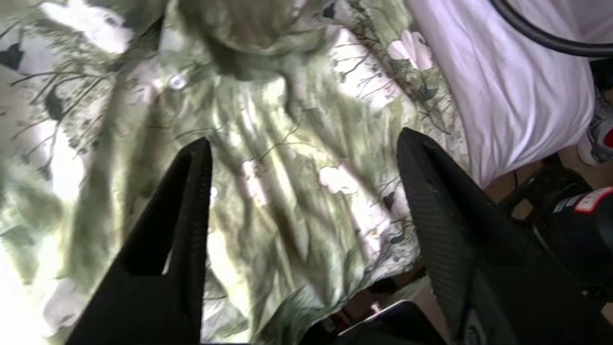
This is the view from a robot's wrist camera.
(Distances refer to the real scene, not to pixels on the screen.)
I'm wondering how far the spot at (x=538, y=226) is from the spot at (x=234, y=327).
Roughly 13.2 inches.
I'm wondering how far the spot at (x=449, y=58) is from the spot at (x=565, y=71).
Roughly 7.0 inches.
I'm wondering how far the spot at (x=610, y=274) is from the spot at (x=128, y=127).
Roughly 18.4 inches.
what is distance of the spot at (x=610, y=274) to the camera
Roughly 16.9 inches.
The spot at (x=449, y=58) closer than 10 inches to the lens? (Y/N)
N.
